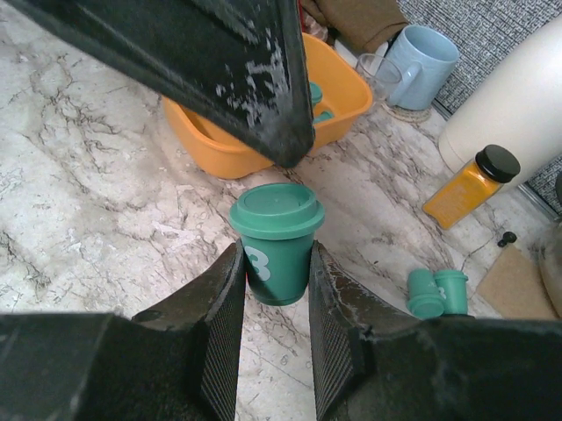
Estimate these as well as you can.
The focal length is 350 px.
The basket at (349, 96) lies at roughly 0.457 m from the camera.
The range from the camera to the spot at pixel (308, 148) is 0.102 m.
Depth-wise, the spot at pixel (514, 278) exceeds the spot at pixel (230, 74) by 0.315 m.
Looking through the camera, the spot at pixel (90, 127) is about 0.372 m away.
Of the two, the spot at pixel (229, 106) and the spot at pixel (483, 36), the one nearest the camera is the spot at pixel (229, 106).
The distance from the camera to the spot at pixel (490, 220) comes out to 0.458 m.
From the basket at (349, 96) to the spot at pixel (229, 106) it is 0.400 m.
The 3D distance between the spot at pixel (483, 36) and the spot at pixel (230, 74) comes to 0.613 m.
